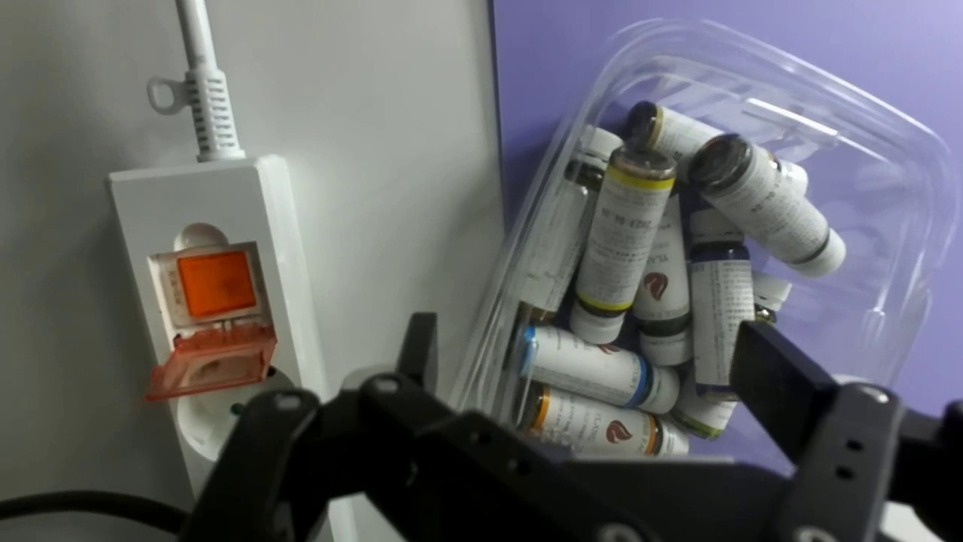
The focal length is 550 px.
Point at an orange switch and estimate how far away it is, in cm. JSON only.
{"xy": [215, 273], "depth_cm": 18.2}
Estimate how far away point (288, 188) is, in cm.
21.1
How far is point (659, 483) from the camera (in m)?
0.09
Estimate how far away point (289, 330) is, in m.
0.19
